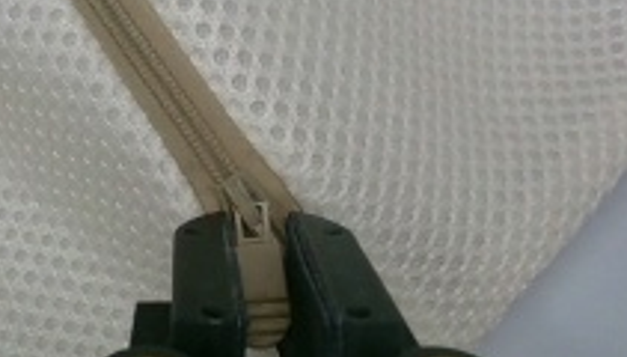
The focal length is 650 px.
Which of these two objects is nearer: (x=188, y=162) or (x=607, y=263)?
(x=188, y=162)

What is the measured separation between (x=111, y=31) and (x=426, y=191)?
0.06 meters

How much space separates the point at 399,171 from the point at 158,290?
0.144 feet

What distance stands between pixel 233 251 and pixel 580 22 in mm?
90

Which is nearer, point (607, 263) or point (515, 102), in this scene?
point (515, 102)

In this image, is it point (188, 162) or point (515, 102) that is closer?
point (188, 162)

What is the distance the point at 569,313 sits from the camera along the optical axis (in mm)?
148

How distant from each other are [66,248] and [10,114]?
0.03m

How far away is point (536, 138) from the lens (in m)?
0.12

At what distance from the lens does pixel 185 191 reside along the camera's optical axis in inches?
3.95

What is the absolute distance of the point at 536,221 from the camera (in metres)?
0.12

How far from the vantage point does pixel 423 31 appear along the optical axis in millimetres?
122

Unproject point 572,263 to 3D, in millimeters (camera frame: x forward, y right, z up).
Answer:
(152, 56, -19)

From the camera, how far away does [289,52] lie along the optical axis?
0.345ft

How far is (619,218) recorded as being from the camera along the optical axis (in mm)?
155

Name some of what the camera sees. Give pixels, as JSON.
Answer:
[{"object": "mesh", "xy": [494, 49]}]

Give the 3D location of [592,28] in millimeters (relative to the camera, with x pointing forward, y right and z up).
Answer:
(139, 53, 29)

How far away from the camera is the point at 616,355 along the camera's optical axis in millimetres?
145
